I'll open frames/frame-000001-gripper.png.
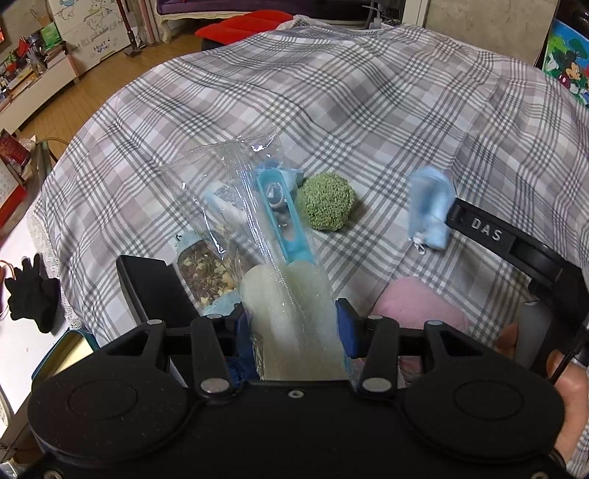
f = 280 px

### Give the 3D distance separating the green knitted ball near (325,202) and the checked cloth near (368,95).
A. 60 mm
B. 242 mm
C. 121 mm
B.

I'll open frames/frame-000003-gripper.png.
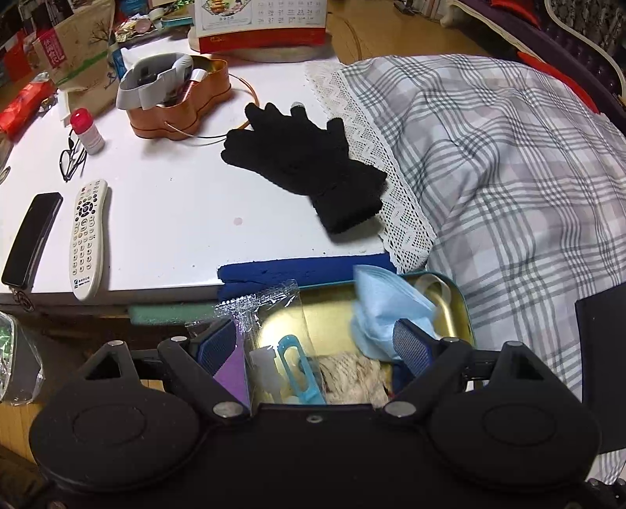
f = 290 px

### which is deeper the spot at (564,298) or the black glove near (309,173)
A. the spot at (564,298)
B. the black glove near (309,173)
B.

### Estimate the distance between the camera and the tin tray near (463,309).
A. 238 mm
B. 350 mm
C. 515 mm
A.

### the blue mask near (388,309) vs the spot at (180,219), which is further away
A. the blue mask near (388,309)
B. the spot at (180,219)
B.

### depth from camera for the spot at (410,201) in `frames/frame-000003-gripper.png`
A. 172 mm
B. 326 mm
B.

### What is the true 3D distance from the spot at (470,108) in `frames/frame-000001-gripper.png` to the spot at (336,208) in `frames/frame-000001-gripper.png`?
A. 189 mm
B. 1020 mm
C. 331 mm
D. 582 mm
C.

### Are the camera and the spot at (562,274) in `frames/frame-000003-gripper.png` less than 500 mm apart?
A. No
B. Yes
B.

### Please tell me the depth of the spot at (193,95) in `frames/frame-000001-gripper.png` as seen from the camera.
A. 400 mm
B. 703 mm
A.

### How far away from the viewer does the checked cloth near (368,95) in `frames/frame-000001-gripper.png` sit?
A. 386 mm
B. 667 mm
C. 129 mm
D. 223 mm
A.

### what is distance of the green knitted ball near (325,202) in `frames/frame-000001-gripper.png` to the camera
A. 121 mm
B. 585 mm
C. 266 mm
C.

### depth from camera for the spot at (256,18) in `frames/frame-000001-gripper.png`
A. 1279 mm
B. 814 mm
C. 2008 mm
B.

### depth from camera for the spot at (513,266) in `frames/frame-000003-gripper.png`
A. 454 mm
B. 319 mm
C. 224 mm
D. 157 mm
C.

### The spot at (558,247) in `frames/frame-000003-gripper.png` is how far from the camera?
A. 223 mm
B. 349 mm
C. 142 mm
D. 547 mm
A.

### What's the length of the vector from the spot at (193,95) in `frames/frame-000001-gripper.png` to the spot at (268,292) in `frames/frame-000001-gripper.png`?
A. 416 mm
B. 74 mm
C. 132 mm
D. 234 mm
A.

